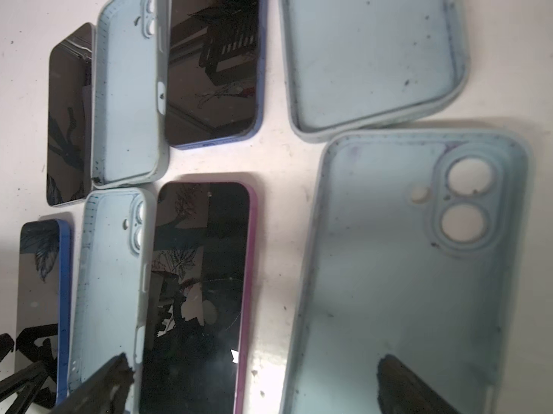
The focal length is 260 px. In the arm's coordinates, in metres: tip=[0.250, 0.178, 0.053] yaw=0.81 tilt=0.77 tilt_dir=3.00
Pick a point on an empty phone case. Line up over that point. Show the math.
Empty phone case: pixel (403, 294)
Going straight down, the gripper lands at: (288, 339)
Gap right in the image ≈ 0.051 m
Gap up in the image ≈ 0.024 m
Image right, in the arm's axes = (cos(yaw), sin(yaw)) = (cos(0.81), sin(0.81)) = (0.689, 0.724)
Image up, in the arm's axes = (-sin(yaw), cos(yaw)) = (-0.724, 0.689)
Move = gap right · image right + gap up · image up = 0.051 · (0.689, 0.724) + 0.024 · (-0.724, 0.689) = (0.018, 0.053) m
New position = tip + move = (0.250, 0.178) + (0.018, 0.053) = (0.268, 0.231) m
Length of the move = √(0.018² + 0.053²) = 0.056 m
Lined up to begin with (within 0.02 m)? 0.056 ≥ 0.02, so no
